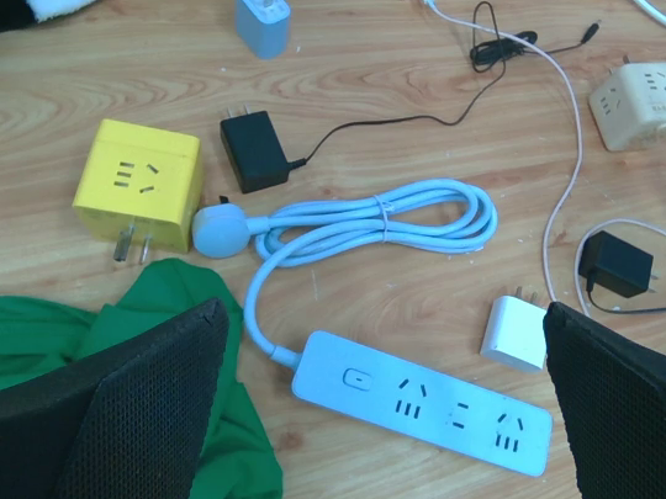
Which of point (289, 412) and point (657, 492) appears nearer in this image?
point (657, 492)

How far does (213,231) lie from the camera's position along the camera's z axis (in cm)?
34.9

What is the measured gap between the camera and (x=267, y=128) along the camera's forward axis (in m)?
0.382

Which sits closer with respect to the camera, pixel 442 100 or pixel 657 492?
pixel 657 492

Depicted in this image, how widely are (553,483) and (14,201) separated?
0.408 metres

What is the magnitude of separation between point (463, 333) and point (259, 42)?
0.270 m

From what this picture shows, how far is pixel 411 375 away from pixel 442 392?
0.076ft

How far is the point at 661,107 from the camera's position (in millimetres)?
414

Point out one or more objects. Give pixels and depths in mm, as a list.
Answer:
- white cube plug (514, 333): 361 mm
- yellow cube socket (137, 181): 318 mm
- pale blue power strip (423, 402): 335 mm

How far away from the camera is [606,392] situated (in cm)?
10.1

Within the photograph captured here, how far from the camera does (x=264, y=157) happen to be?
0.375m

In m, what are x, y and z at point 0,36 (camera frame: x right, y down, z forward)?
(-0.235, -0.152, 0.398)

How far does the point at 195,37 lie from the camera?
42.7 cm

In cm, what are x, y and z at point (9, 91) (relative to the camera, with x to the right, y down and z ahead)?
(-22.2, -10.9, 38.6)

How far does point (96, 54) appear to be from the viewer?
0.407 metres

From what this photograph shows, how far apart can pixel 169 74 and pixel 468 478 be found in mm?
362

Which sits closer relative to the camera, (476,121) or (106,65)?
(106,65)

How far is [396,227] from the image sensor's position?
37.9cm
